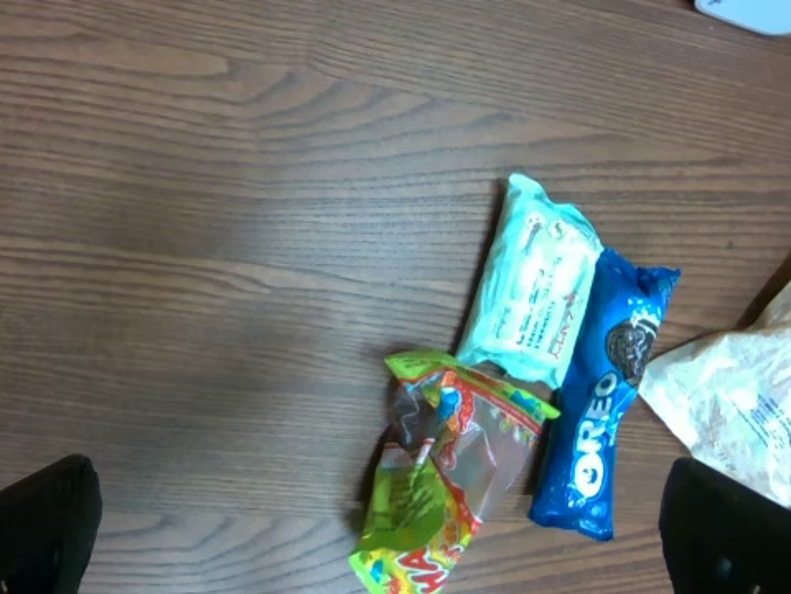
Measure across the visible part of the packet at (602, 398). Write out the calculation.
Physical span ≈ 17.9 cm
Edges: (569, 528), (636, 268)
Span in the image = √((636 - 569)² + (528 - 268)²) = 268 px
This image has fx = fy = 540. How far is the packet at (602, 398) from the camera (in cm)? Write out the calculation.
Depth = focal length × physical span / span in the image = 540 × 17.9 / 268 = 36.1 cm
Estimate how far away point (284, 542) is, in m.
0.350
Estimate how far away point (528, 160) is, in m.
0.365
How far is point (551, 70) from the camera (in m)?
0.364
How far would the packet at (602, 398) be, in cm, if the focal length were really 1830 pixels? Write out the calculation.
Depth = focal length × physical span / span in the image = 1830 × 17.9 / 268 = 122.2 cm
